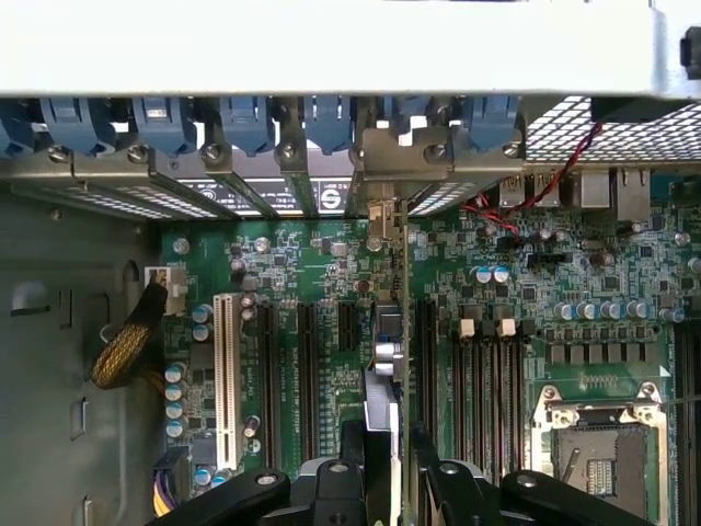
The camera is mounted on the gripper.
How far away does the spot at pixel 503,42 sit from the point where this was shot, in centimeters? 7.6 cm
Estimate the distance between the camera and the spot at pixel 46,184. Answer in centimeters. 12.0 cm
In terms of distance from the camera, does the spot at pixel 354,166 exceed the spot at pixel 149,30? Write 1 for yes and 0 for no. 1
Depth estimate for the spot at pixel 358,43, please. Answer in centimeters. 7.5 cm
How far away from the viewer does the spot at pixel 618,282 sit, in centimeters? 23.3 cm
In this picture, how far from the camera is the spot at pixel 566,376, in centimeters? 23.1 cm
